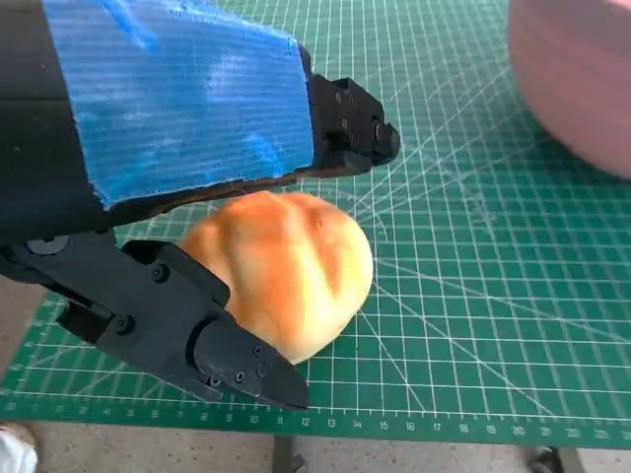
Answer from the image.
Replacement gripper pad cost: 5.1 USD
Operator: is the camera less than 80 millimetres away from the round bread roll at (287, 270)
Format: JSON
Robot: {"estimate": false}
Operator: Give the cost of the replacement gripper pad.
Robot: 5.1 USD
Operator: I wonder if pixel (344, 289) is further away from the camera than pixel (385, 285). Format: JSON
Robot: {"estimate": false}
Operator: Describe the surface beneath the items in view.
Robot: A green cutting mat with white grid lines
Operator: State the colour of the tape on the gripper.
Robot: The tape on the gripper is blue.
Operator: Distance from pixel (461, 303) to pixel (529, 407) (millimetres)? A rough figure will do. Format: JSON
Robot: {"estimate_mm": 46}
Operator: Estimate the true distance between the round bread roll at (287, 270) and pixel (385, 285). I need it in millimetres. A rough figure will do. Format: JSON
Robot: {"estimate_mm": 62}
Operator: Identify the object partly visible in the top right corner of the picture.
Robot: A pink, rounded, bowl-like object
